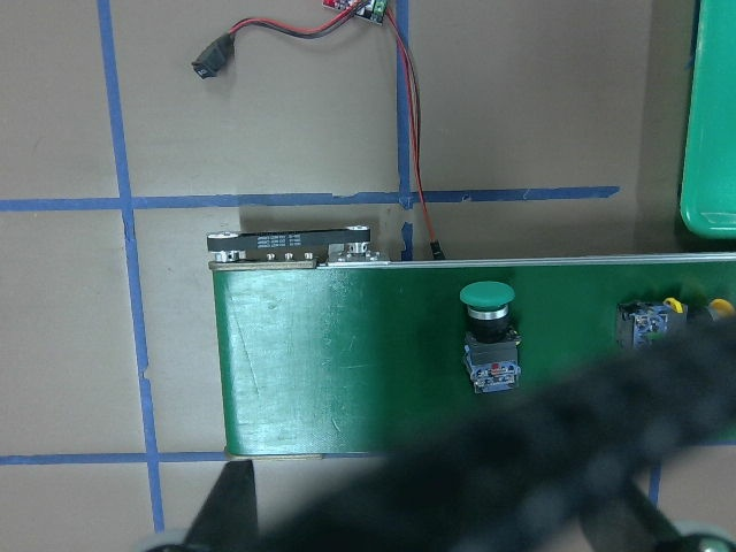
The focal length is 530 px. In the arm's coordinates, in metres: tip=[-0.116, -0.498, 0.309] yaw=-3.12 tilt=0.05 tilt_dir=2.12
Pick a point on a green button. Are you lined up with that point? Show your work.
Green button: pixel (481, 296)
Going straight down, the gripper lands at: (381, 303)
Error right in the picture: about 0.073 m
Error up in the picture: about 0.005 m
Picture right, in the arm's axes = (cos(yaw), sin(yaw)) = (cos(-3.12), sin(-3.12)) = (-1.000, -0.022)
Picture up, in the arm's axes = (-sin(yaw), cos(yaw)) = (0.022, -1.000)
Move = error right * picture right + error up * picture up = 0.073 * (-1.000, -0.022) + 0.005 * (0.022, -1.000) = (-0.073, -0.007) m
New position = tip + move = (-0.116, -0.498) + (-0.073, -0.007) = (-0.189, -0.505) m
Distance to move = sqrt((-0.073)^2 + (-0.007)^2) = 0.073 m
Lined up (within 0.02 m)? 0.073 >= 0.02, so no
